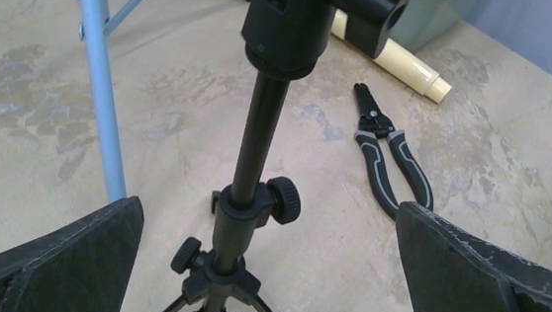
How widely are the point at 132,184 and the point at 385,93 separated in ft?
0.978

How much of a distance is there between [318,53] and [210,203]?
0.885 feet

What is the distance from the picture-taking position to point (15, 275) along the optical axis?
0.274 feet

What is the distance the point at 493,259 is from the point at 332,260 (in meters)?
0.271

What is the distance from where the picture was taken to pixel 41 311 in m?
0.091

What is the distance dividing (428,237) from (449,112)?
423mm

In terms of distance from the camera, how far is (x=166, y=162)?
0.381 metres

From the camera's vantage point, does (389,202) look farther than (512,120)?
No

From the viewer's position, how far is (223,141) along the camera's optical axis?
40.7cm

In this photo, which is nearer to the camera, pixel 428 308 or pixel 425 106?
pixel 428 308

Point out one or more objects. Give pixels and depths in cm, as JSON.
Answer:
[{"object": "pliers", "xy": [408, 163], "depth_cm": 42.1}, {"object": "black mic tripod", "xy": [263, 122], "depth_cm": 14.1}]

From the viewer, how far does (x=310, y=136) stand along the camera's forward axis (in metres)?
0.432

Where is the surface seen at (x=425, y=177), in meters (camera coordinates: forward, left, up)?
(0.430, -0.152, -0.021)

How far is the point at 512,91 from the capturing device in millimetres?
549

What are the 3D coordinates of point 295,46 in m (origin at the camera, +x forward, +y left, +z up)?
(0.107, -0.005, 0.028)

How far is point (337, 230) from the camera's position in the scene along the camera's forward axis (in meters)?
0.373

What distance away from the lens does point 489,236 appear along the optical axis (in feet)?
1.311

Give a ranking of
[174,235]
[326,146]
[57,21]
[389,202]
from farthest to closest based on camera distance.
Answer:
[57,21]
[326,146]
[389,202]
[174,235]
